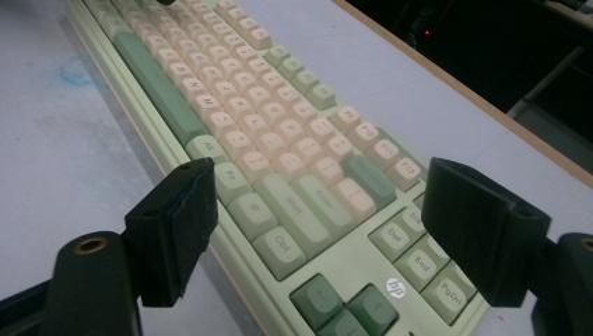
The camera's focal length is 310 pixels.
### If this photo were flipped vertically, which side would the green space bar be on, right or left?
Left.

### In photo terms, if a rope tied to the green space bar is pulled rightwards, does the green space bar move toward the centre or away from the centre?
Toward the centre.

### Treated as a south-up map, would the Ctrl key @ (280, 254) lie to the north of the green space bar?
Yes.

